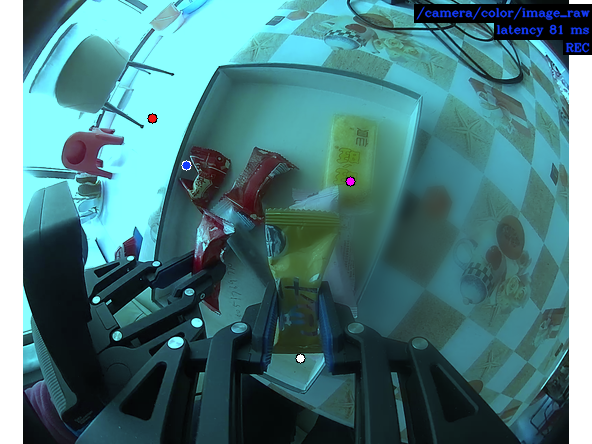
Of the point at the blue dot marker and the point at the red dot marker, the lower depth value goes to the point at the blue dot marker.
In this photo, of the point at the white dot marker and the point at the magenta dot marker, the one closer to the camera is the point at the magenta dot marker.
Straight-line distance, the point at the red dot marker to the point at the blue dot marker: 1466 millimetres.
